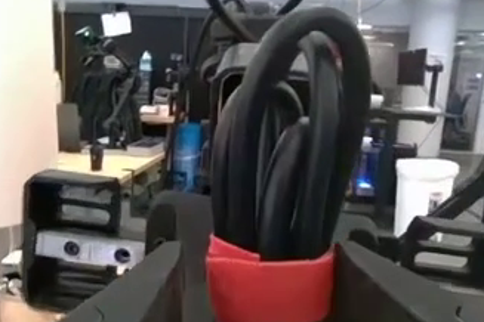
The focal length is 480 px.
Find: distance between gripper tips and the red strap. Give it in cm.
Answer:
1.4
